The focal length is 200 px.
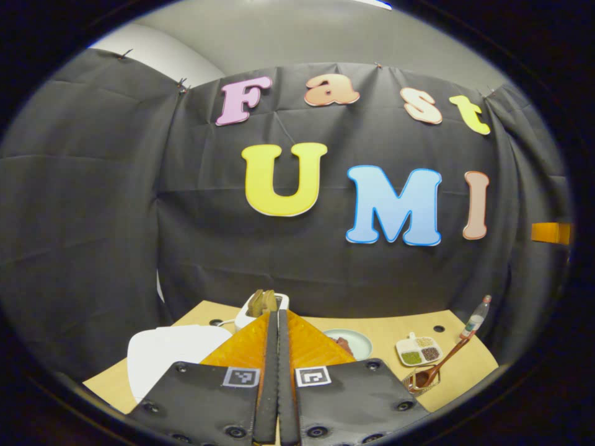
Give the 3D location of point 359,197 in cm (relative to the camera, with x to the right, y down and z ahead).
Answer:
(23.0, -10.4, 69.7)

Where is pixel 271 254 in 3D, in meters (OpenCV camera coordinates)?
(-0.102, 0.143, 0.780)

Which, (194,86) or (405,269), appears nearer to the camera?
(405,269)

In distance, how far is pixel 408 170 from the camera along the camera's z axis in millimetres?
645

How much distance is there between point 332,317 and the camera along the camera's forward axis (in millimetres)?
763

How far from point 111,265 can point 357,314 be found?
1.13m

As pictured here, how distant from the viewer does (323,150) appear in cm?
73.2

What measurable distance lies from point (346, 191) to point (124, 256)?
3.386 feet

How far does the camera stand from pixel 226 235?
810mm

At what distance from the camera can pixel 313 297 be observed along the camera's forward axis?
2.518ft

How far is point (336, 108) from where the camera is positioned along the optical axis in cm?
70.8

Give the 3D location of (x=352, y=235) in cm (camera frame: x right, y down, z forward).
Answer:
(20.7, 5.0, 71.3)

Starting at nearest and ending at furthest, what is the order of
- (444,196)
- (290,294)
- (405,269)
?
(444,196), (405,269), (290,294)

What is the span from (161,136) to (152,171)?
0.24m

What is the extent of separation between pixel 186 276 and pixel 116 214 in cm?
51.0

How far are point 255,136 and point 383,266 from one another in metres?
0.81

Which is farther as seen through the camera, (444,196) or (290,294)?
(290,294)

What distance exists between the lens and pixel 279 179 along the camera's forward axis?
2.591 feet

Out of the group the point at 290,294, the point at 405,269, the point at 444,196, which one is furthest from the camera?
the point at 290,294

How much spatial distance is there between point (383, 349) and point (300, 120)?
42.00 inches

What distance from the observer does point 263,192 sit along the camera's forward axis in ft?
2.56

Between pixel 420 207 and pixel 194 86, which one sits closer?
pixel 420 207

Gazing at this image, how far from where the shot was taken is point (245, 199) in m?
0.78
